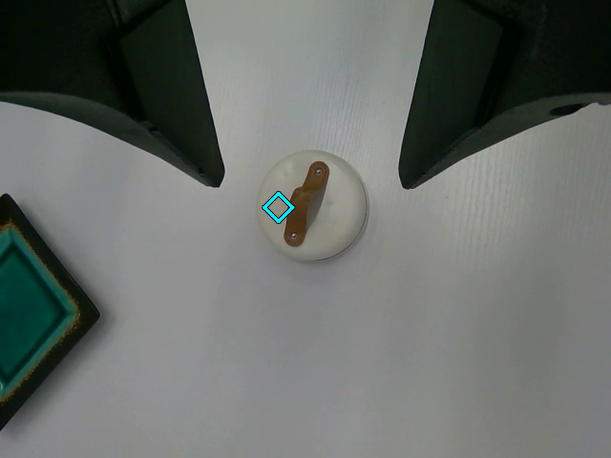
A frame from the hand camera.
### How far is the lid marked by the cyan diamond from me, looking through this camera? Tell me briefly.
Depth: 14.3 inches.

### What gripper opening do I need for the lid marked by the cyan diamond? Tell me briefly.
Roughly 4.2 inches.

